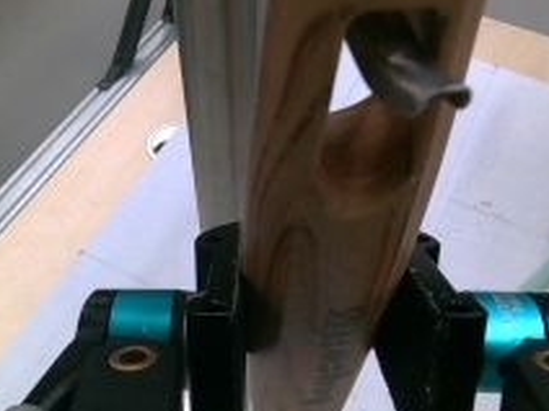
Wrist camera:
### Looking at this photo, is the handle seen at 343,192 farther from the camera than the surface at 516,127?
no

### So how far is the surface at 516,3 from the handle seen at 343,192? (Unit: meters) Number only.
1.869

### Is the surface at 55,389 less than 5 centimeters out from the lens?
no

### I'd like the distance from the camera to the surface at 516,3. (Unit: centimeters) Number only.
170.6

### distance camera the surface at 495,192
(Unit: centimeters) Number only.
52.2

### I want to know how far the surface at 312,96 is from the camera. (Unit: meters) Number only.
0.066

